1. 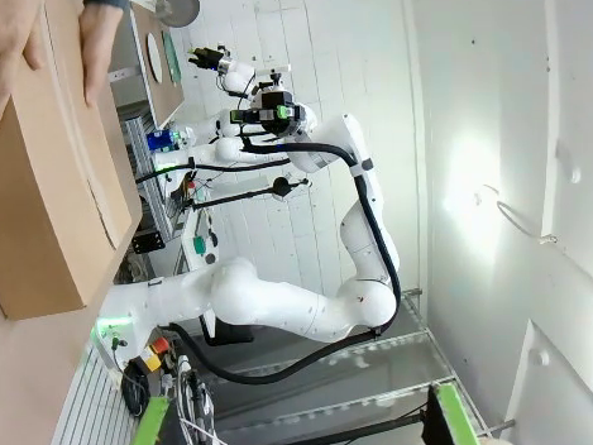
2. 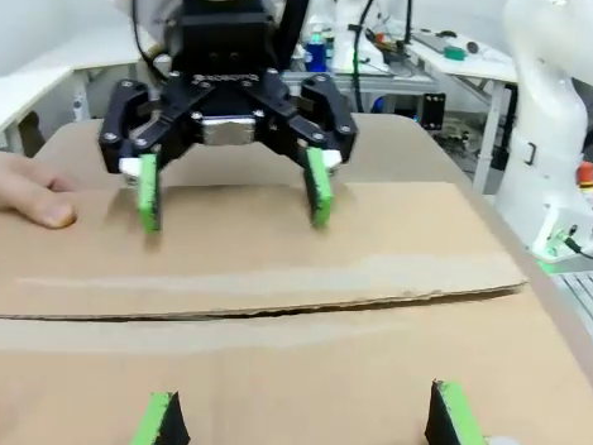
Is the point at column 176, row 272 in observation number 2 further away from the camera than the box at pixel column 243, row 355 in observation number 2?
Yes.
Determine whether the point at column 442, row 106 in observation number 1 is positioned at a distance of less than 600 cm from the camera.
Yes.
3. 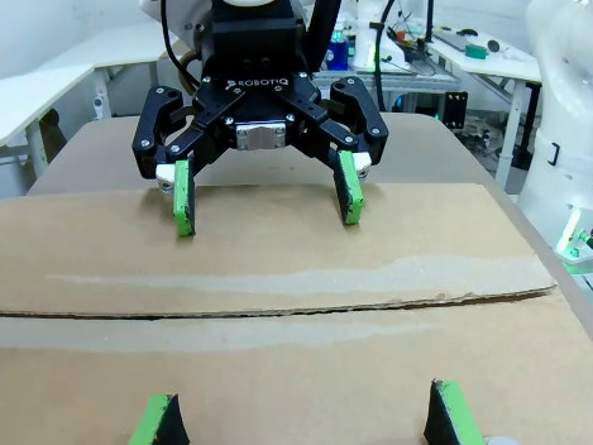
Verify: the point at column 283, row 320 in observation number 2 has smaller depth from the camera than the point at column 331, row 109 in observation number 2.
Yes.
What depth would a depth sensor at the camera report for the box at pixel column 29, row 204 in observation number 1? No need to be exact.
38 cm.
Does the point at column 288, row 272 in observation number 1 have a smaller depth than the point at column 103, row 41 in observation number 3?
No.
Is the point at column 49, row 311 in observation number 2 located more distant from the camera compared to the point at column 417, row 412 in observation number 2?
Yes.
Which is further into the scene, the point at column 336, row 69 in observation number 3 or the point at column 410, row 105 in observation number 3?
The point at column 410, row 105 in observation number 3.
